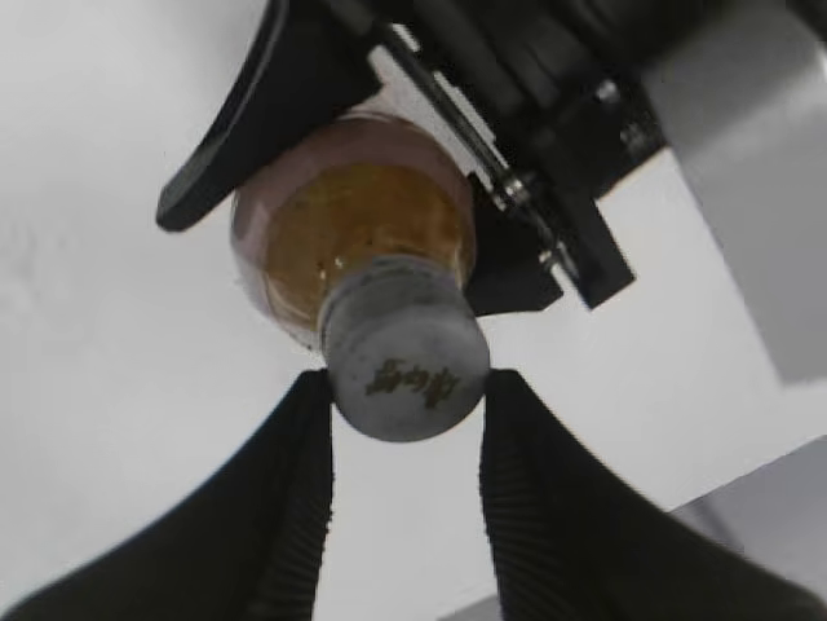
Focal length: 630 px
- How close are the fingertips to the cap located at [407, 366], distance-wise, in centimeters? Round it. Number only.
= 2
